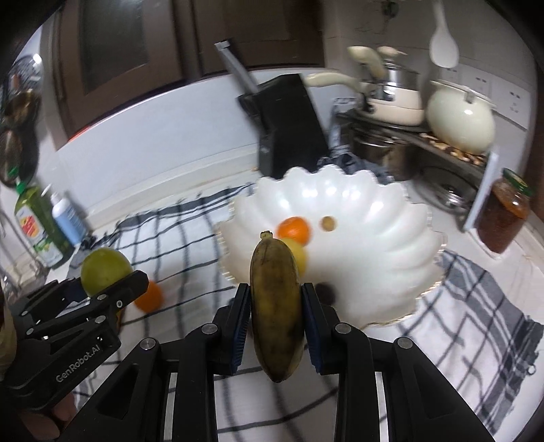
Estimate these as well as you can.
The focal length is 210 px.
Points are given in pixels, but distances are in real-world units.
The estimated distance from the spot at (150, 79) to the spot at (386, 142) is 54.0 centimeters.
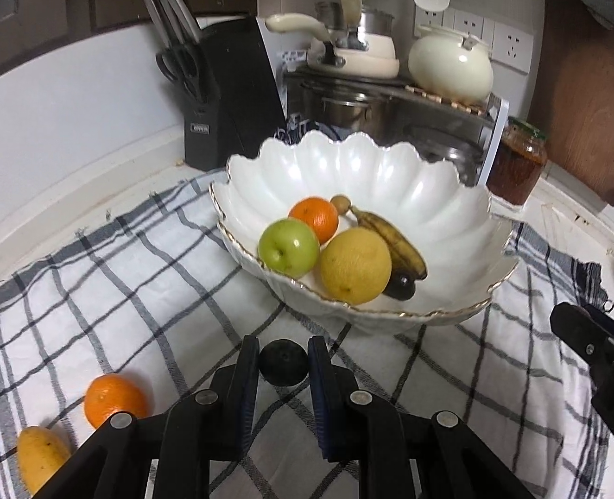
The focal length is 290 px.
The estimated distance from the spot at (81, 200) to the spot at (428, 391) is 46.4 centimeters.
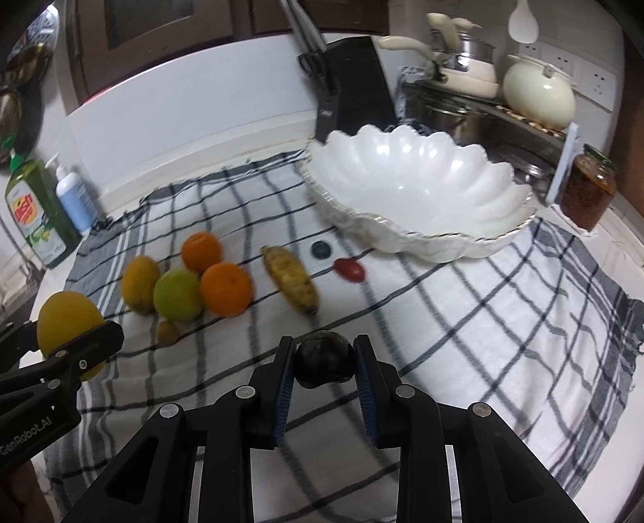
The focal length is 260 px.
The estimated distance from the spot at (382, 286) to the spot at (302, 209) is 15.4 centimeters.
